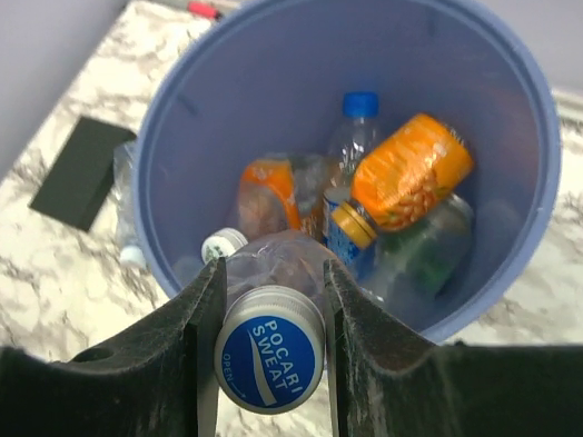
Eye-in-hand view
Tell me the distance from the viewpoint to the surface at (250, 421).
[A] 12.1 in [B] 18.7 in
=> B
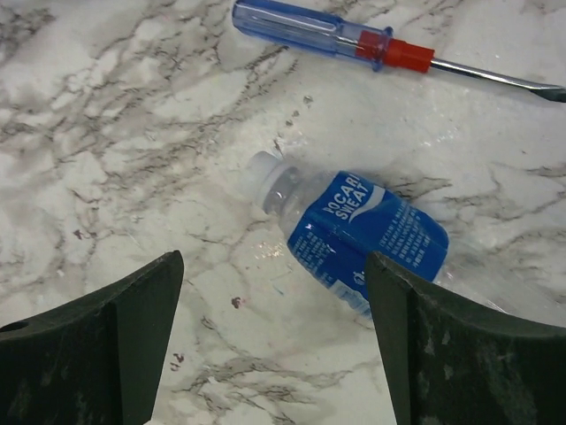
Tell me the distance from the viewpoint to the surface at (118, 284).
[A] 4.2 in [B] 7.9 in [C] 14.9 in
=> A
